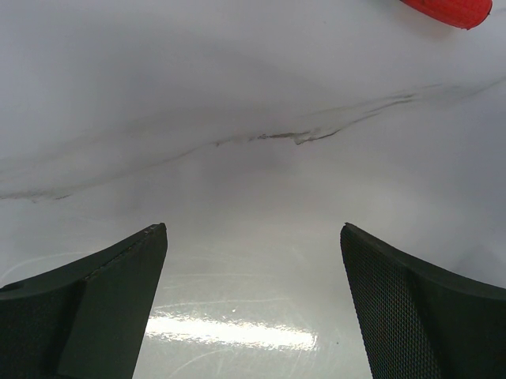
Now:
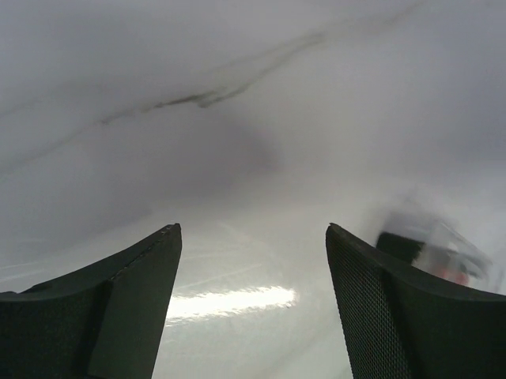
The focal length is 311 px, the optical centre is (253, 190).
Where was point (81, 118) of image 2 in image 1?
[199, 138]
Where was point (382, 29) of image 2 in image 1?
[468, 96]
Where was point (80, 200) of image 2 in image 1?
[182, 206]
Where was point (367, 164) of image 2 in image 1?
[435, 220]
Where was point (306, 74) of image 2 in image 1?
[391, 128]
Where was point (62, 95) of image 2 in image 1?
[189, 116]
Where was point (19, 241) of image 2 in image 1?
[129, 231]
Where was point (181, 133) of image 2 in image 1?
[275, 163]
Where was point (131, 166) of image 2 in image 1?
[229, 184]
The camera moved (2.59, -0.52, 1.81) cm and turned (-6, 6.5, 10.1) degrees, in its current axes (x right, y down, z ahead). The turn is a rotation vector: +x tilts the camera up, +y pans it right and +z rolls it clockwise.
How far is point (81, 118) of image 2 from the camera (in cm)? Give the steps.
In image 1: (199, 138)
Lens distortion: small
Without the rotation = (199, 138) rotated by (6, -6.5, -10.1) degrees = (148, 116)
Shift in x = 148 − 81 = 67 px
Pixels from centre = 148 − 253 = -105 px
Depth = (focal length × move right − pixels from centre × move ahead) ÷ shift = (311 × 2.59 − (-105) × 1.81) ÷ 67 = (805.49 − (-190.05)) ÷ 67 = 995.54 ÷ 67 = 14.9 cm
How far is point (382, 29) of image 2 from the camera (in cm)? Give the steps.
In image 1: (468, 96)
Lens distortion: small
Without the rotation = (468, 96) rotated by (6, -6.5, -10.1) degrees = (406, 34)
Shift in x = 406 − 382 = 24 px
Pixels from centre = 406 − 253 = 153 px
Depth = (focal length × move right − pixels from centre × move ahead) ÷ shift = (311 × 2.59 − 153 × 1.81) ÷ 24 = (805.49 − 276.93) ÷ 24 = 528.56 ÷ 24 = 22.0 cm
